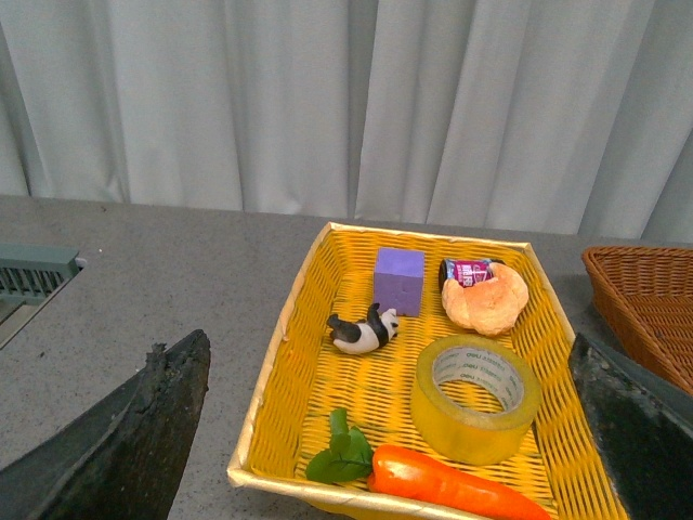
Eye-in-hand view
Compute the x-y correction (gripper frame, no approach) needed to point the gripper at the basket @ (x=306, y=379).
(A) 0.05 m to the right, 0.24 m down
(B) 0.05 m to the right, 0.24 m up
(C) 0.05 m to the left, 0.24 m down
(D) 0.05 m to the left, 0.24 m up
(C)
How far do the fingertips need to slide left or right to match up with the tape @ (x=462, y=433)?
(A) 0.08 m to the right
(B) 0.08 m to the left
(A)
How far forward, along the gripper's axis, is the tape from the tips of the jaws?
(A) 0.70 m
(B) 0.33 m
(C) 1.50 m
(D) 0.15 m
(D)
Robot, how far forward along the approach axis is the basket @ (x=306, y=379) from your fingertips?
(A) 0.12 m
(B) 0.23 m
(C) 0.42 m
(B)
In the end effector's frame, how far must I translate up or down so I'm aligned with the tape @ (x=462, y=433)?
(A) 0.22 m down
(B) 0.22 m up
(A)
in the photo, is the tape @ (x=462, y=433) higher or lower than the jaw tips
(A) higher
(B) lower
(B)
